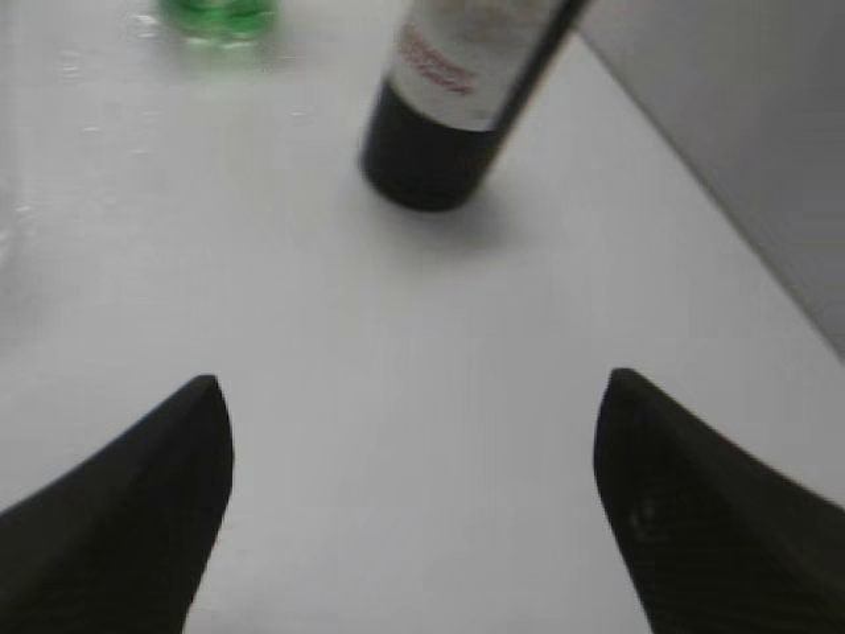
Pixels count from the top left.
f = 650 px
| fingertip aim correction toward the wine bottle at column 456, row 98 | Right 17 millimetres, then up 38 millimetres. |
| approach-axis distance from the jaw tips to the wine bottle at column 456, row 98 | 157 millimetres. |
